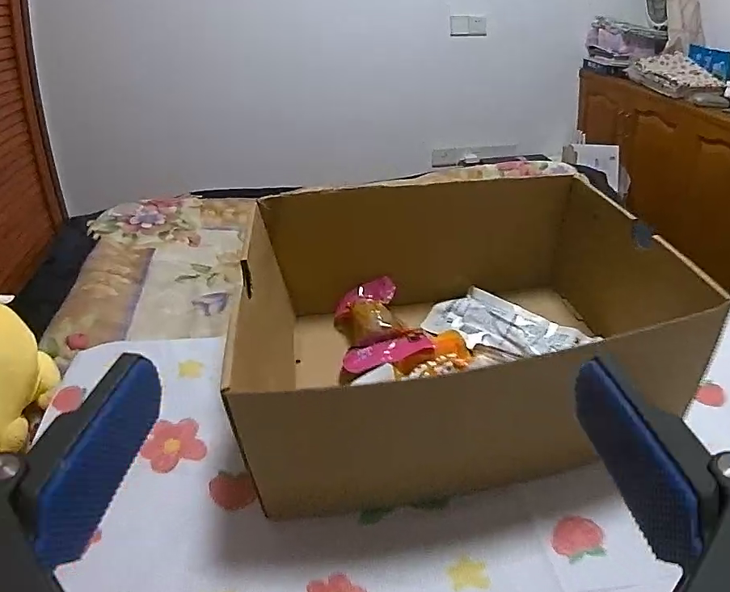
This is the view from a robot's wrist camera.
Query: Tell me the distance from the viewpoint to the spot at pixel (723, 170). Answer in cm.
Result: I'd say 128.6 centimetres.
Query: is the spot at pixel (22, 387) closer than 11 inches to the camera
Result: no
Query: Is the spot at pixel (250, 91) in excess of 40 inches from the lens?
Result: yes
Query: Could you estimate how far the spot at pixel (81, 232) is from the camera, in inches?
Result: 42.7 inches or so.
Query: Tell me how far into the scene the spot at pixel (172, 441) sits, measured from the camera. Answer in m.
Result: It's about 0.344 metres away.
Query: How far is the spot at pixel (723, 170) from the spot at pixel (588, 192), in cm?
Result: They're about 134.0 centimetres apart.
